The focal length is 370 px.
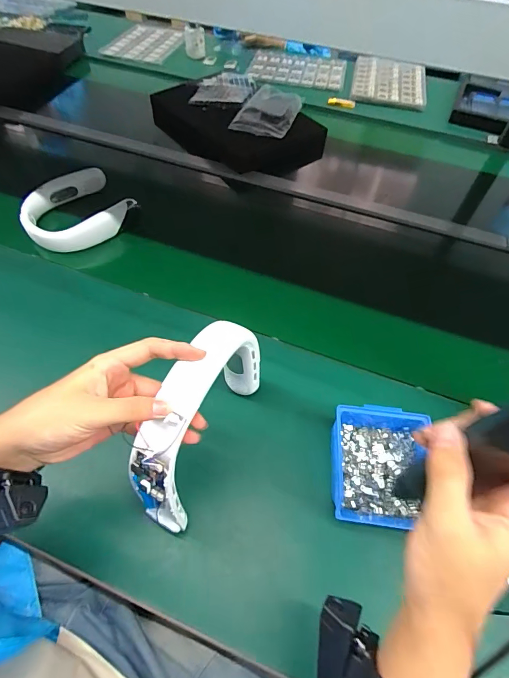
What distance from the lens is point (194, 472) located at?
0.498 meters

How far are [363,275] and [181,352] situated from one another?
146.7 cm

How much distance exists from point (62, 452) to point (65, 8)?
70.49 inches

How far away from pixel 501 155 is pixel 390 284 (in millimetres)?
610

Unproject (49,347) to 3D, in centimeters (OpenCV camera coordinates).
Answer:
(-34.1, 1.4, 61.1)

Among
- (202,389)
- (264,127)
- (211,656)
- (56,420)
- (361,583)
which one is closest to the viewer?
(56,420)

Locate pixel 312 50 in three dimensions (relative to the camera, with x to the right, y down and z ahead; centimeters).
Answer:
(21.3, -106.2, 135.3)

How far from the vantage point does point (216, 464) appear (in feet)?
1.656

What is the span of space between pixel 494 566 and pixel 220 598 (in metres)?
0.294

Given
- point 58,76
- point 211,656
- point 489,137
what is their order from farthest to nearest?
point 58,76
point 489,137
point 211,656

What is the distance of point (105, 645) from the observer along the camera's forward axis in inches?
18.50

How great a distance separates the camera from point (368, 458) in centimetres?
49.2

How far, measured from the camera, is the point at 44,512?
46.1cm

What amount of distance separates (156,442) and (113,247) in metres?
0.547

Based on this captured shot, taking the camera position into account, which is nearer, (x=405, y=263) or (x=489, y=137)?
(x=489, y=137)

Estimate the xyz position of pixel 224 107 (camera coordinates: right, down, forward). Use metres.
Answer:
(-0.082, -0.640, 1.014)

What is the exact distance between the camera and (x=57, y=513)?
0.459 m

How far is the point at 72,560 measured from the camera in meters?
0.430

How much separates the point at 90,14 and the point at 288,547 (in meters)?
1.848

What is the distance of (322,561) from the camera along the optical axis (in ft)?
1.391

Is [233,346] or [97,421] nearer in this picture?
[97,421]

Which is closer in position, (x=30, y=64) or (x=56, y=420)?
(x=56, y=420)

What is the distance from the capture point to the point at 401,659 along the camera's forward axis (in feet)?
0.825
